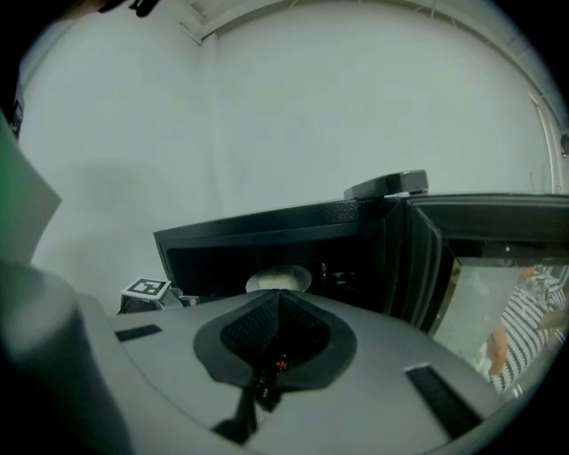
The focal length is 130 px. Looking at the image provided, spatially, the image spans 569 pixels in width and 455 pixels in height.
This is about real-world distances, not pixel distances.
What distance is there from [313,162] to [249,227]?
0.498 metres

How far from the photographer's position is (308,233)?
0.129 meters

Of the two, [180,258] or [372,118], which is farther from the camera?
[372,118]

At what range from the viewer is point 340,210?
0.118 meters

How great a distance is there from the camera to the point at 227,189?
645 millimetres

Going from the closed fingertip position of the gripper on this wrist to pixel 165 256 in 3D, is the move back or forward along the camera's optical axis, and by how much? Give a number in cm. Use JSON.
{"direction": "forward", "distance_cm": 9.4}

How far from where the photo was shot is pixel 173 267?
205mm

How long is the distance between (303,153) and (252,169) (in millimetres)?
243

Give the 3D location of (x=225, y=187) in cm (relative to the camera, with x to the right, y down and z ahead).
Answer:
(-29.9, -19.8, 64.5)

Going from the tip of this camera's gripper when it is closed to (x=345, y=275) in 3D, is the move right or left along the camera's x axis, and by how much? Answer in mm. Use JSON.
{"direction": "right", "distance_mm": 92}

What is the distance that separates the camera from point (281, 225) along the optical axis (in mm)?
136

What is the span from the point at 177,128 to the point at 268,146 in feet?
1.731

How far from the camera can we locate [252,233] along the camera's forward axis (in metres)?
0.146

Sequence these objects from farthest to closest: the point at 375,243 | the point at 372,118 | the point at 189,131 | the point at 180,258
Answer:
the point at 189,131, the point at 372,118, the point at 180,258, the point at 375,243

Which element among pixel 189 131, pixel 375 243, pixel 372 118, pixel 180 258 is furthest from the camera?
pixel 189 131

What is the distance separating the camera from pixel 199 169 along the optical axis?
665 millimetres

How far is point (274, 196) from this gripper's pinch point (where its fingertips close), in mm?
524

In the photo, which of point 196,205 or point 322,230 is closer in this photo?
point 322,230

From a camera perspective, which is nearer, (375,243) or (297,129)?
(375,243)

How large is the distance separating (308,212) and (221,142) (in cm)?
73.8

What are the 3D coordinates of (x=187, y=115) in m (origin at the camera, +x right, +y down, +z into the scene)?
(-0.567, -0.646, 0.556)

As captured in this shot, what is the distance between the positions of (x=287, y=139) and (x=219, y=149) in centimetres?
37.1

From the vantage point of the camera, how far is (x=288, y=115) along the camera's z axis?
0.517 m

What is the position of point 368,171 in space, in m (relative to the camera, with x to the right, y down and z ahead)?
(0.353, -0.227, 0.483)

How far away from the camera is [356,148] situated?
47.9 centimetres

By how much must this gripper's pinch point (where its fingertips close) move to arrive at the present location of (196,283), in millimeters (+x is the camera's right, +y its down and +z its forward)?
(-180, 70, 139)

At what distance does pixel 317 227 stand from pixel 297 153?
1.706 feet
